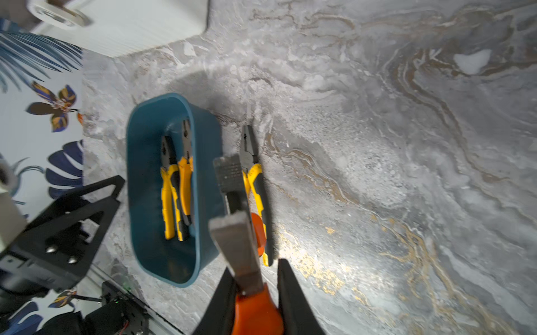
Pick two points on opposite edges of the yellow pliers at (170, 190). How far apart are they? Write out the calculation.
True span ~ 15.4 cm
Edge pixels: (163, 136), (175, 224)
Apparent span = sqrt((175 - 163)**2 + (224 - 136)**2) = 89 px
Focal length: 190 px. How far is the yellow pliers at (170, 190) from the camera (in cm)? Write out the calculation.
Distance from the camera = focal length * true span / apparent span = 190 * 15.4 / 89 = 32.9 cm
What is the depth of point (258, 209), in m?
0.246
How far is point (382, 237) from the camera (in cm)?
19.1
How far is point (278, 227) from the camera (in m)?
0.249
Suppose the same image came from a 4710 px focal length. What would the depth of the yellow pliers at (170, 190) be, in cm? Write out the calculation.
Distance from the camera = focal length * true span / apparent span = 4710 * 15.4 / 89 = 815.0 cm
